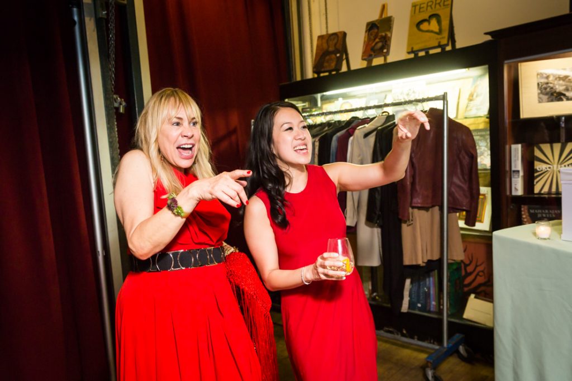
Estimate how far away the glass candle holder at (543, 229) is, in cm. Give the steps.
Edge pixels: (543, 220), (543, 239)
True span ≈ 6.4 cm
Span in the image = 239 - 220 = 19 px
Focal length ≈ 430 px
Depth = focal length × true span / span in the image = 430 × 6.4 / 19 = 144.8 cm
